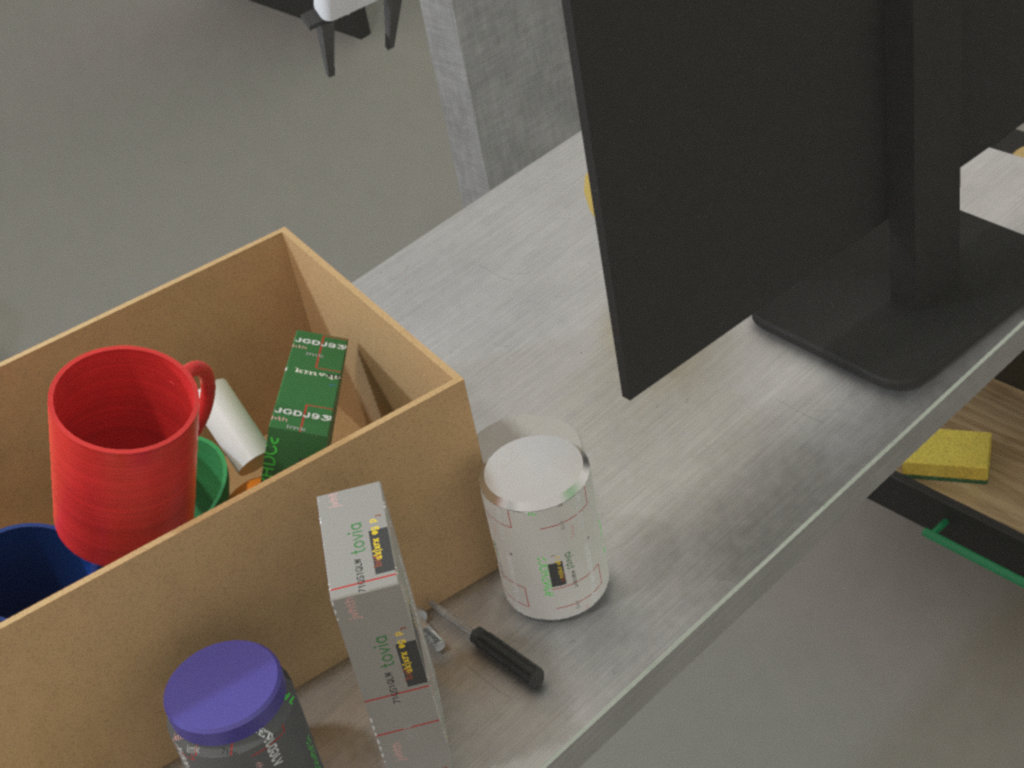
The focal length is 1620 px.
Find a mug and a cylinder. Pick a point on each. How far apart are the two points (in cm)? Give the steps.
Mug: at (125, 415), depth ≈ 105.9 cm
Cylinder: at (236, 431), depth ≈ 116.2 cm
Offset in the image plane ≈ 5.6 cm
Depth offset = 116.2 - 105.9 = 10.3 cm
Distance = √(offset in the image plane² + depth offset²) = √(5.6² + 10.3²) = 11.7 cm
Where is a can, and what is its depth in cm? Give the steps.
Position in the image: (545, 526)
Opposite edges: (527, 437), (560, 618)
Size in the image = √((560 - 527)² + (618 - 437)²) = 184 px
True size ≈ 12.6 cm
Distance = focal length × true size / size in the image = 1620 × 12.6 / 184 = 110.9 cm
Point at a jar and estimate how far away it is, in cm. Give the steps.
Position in the image: (237, 711)
Opposite edges: (164, 704), (300, 704)
Size in the image = 300 - 164 = 136 px
True size ≈ 8.0 cm
Distance = focal length × true size / size in the image = 1620 × 8.0 / 136 = 95.3 cm
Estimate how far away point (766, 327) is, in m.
1.316
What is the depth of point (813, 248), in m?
1.213
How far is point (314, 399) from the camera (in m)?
1.095
